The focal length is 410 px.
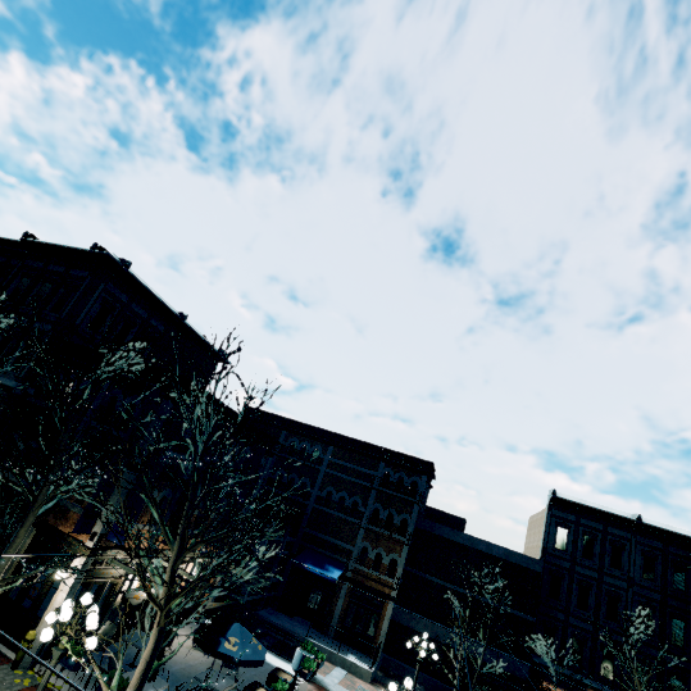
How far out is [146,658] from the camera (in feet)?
27.3

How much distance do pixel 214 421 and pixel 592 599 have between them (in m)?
28.4

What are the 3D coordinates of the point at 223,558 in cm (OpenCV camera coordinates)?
(-273, 480, 914)

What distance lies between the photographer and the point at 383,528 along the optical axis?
2738 cm

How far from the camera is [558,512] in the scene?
2847 cm

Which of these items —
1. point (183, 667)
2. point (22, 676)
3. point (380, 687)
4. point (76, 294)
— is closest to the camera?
point (22, 676)

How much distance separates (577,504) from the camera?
27.9 metres

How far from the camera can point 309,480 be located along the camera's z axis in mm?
29754

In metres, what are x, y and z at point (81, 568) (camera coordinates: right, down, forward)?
(-8.58, 7.30, 13.22)

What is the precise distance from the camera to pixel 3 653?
41.2ft

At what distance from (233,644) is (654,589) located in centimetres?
2608

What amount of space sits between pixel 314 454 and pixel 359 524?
19.8 ft

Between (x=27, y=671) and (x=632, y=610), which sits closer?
(x=27, y=671)

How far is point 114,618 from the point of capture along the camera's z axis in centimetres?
1514

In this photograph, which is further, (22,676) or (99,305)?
(99,305)

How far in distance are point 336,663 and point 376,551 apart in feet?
20.7

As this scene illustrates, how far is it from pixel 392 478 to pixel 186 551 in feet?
71.4

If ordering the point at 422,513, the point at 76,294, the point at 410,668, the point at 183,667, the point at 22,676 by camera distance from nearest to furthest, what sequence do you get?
the point at 22,676 < the point at 183,667 < the point at 76,294 < the point at 410,668 < the point at 422,513

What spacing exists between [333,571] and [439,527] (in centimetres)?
790

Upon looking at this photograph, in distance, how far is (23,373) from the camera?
17309 millimetres

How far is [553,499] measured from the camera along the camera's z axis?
28.5 metres

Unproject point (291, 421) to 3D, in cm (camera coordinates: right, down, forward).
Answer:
(-424, 607, 3208)
